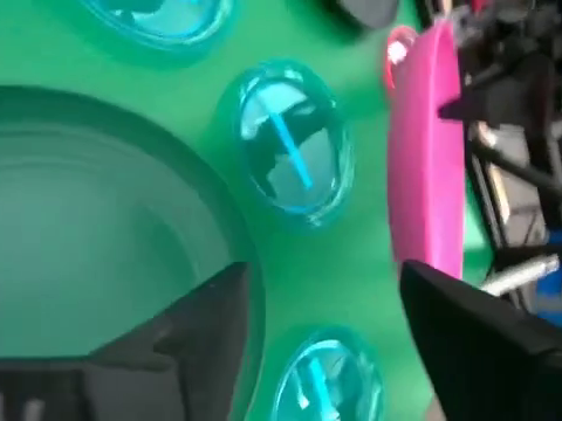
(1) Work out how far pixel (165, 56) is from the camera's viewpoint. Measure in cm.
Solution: The scene depth at pixel (165, 56) is 27.1 centimeters.
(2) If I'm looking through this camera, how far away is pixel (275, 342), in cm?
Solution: The distance between the lens and pixel (275, 342) is 30.8 centimeters.
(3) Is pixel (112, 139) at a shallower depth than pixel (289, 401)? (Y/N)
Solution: Y.
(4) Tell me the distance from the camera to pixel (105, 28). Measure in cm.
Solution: The photo places pixel (105, 28) at a depth of 24.4 centimeters.
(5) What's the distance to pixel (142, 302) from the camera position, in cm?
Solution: Pixel (142, 302) sits 23.6 centimeters from the camera.
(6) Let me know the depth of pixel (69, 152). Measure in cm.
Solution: The range from the camera to pixel (69, 152) is 21.2 centimeters.
